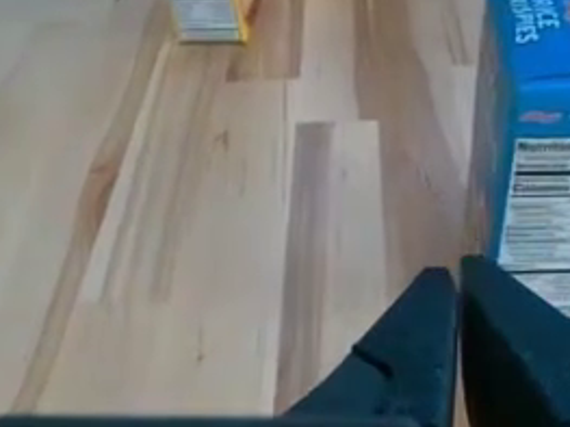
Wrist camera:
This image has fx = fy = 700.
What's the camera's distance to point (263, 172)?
That's 35.9 cm.
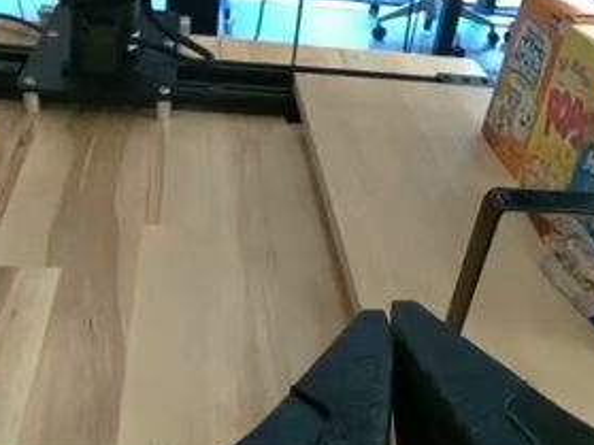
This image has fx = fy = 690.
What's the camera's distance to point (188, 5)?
That's 101.5 cm.
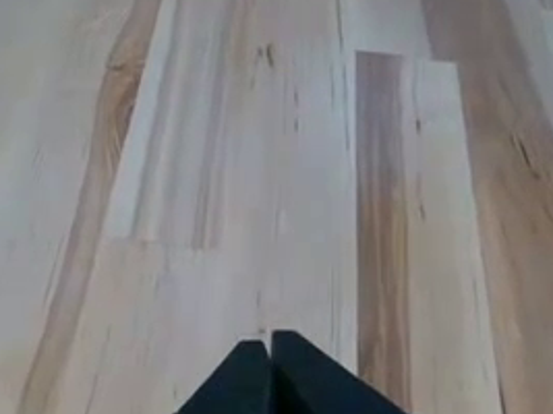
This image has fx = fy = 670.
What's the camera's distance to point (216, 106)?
That's 27.1 cm.
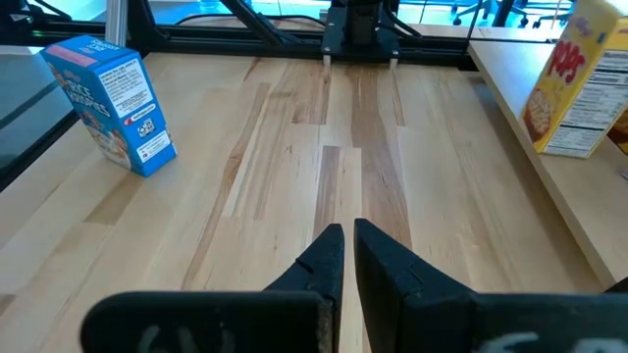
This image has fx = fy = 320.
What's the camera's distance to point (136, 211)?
That's 30.3 cm.
